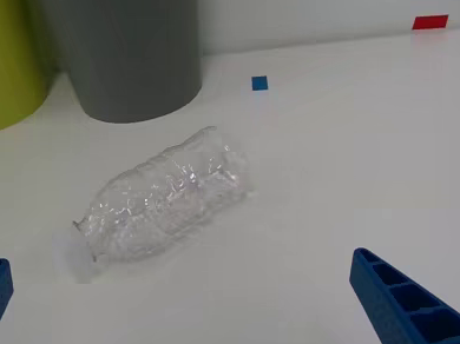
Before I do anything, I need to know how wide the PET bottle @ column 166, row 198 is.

70 mm

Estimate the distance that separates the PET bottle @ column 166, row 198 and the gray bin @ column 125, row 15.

197 mm

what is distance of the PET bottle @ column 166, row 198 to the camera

369 mm

